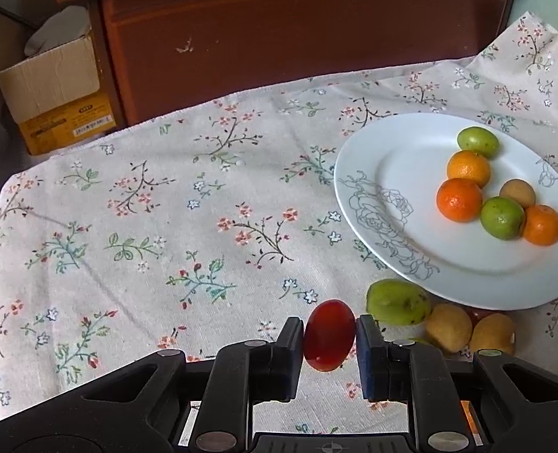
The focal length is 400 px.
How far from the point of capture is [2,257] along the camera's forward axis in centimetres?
25.2

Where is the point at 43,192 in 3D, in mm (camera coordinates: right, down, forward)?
(-200, -29, 292)

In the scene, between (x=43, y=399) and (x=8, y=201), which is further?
(x=8, y=201)

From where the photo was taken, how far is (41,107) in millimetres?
394

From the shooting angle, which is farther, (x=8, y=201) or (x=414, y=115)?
(x=414, y=115)

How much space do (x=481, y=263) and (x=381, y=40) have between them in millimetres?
255

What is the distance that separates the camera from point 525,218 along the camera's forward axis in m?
0.239

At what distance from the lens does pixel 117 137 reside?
1.082ft

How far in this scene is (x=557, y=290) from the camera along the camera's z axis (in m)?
0.209

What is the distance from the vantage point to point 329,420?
0.611 feet

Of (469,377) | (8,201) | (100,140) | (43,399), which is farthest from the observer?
(100,140)

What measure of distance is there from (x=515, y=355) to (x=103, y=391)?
22.2cm

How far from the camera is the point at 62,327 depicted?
8.67 inches

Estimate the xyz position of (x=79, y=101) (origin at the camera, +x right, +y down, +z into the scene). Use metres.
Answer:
(-0.252, -0.152, 0.431)

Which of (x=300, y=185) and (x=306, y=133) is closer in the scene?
(x=300, y=185)

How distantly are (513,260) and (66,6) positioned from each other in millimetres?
701

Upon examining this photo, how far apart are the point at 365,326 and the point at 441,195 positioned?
0.530 feet

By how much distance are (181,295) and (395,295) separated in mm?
128

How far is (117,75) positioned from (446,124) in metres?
0.297

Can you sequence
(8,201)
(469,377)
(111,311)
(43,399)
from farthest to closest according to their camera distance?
(8,201)
(111,311)
(43,399)
(469,377)

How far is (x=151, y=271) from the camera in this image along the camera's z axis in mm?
250

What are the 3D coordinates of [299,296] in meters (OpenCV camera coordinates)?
(0.012, 0.042, 0.236)

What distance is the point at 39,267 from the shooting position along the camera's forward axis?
24.8cm
